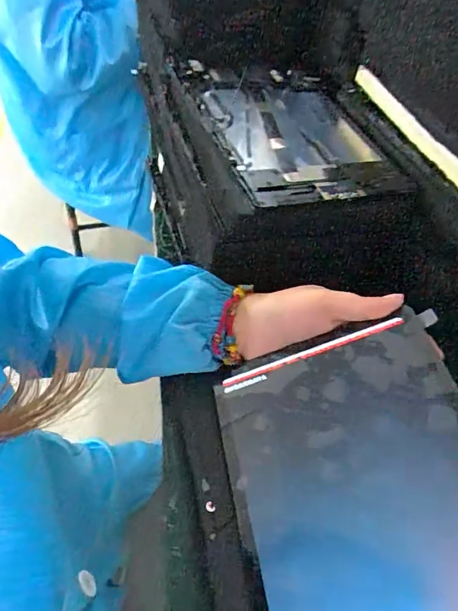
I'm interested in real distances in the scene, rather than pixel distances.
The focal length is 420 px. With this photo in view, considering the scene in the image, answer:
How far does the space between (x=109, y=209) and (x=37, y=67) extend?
349 millimetres

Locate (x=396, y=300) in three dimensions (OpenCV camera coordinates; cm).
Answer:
(11.6, -0.3, 29.6)

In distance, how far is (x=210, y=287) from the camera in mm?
318

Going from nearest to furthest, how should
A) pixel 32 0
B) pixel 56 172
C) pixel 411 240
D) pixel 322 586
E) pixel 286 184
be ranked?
pixel 322 586, pixel 286 184, pixel 411 240, pixel 32 0, pixel 56 172

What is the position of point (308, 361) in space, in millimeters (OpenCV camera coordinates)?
(56, 40, 300)

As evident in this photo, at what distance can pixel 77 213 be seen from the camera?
42.18 inches

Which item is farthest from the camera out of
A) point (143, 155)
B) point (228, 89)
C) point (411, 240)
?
point (143, 155)

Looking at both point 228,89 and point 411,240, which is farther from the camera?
point 228,89

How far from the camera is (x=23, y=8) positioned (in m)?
0.69

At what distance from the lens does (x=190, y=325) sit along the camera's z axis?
0.31 metres

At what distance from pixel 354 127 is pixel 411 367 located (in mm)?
258

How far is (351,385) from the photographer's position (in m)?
0.28

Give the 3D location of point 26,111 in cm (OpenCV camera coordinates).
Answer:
(-43.0, -40.9, 89.6)

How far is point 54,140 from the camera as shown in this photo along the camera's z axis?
3.070 feet

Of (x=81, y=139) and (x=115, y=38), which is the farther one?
(x=81, y=139)

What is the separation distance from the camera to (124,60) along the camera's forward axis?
713 millimetres

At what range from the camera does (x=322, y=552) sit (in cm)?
24.4

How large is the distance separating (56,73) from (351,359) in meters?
0.74

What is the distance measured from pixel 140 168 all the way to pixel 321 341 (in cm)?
74.9

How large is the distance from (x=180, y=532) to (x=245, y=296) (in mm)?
169

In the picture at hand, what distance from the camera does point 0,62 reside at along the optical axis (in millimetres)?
818

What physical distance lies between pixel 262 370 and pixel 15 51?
76.4 cm

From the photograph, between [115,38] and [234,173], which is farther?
[115,38]
